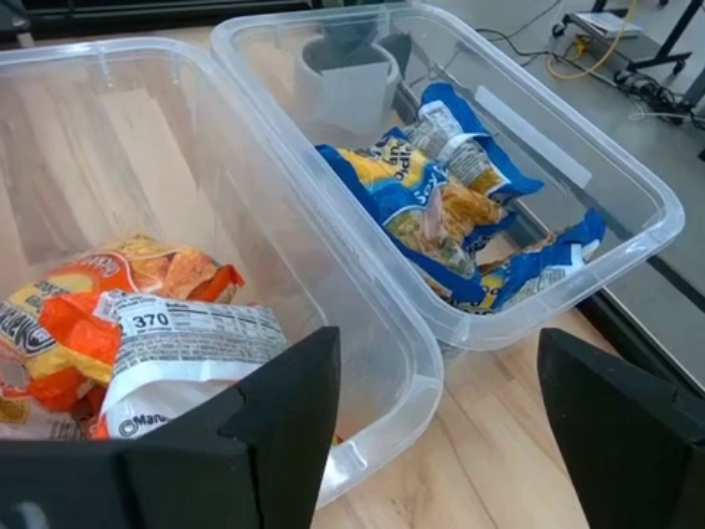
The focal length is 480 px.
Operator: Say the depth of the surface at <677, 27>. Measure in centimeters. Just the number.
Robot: 231.6
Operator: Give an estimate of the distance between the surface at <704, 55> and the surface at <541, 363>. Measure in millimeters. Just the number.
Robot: 3248
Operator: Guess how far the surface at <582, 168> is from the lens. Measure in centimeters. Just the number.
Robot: 29.3
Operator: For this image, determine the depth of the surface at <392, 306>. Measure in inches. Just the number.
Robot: 7.3
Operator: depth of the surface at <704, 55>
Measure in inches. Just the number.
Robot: 96.4
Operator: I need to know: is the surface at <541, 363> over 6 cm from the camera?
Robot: yes
